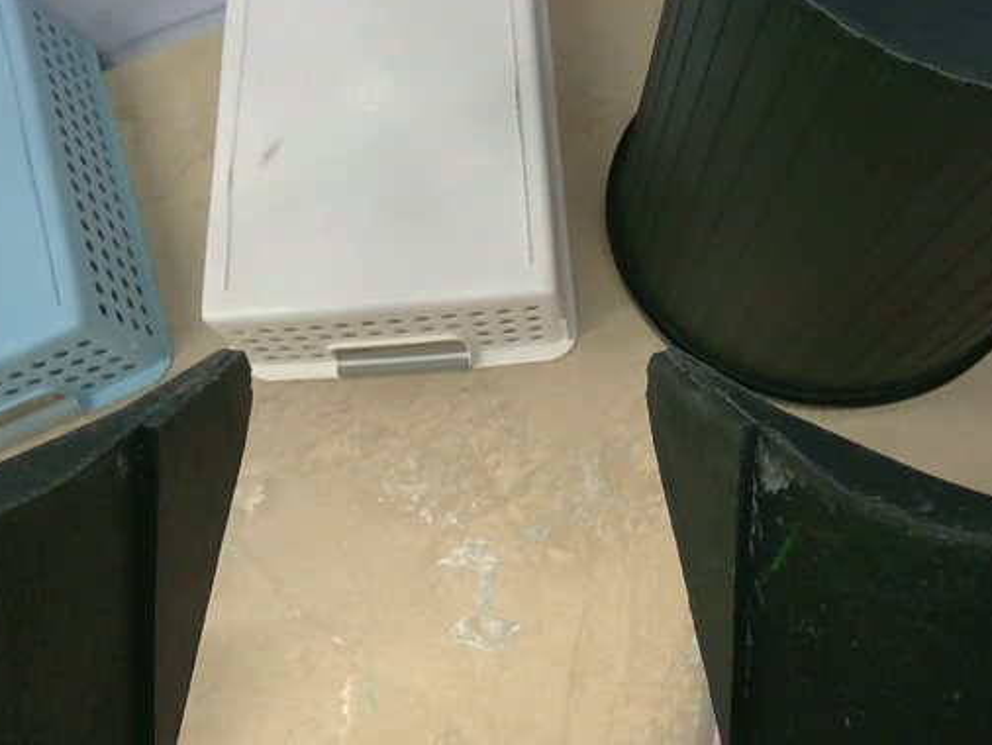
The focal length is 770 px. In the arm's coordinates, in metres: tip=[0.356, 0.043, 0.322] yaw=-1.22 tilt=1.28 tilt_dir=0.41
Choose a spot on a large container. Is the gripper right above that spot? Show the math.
Large container: at (840, 191)
Spot straight below the gripper: (553, 514)
Gap right in the picture: about 0.110 m
Gap up in the picture: about 0.079 m
Picture right, in the arm's axes = (cos(yaw), sin(yaw)) = (cos(-1.22), sin(-1.22)) = (0.344, -0.939)
Picture up, in the arm's axes = (-sin(yaw), cos(yaw)) = (0.939, 0.344)
Move = gap right * picture right + gap up * picture up = 0.110 * (0.344, -0.939) + 0.079 * (0.939, 0.344) = (0.112, -0.076) m
Goal = tip + move = (0.356, 0.043) + (0.112, -0.076) = (0.468, -0.033) m
Length of the move = sqrt(0.112^2 + (-0.076)^2) = 0.135 m
Lined up (within 0.02 m)? 0.135 >= 0.02, so no
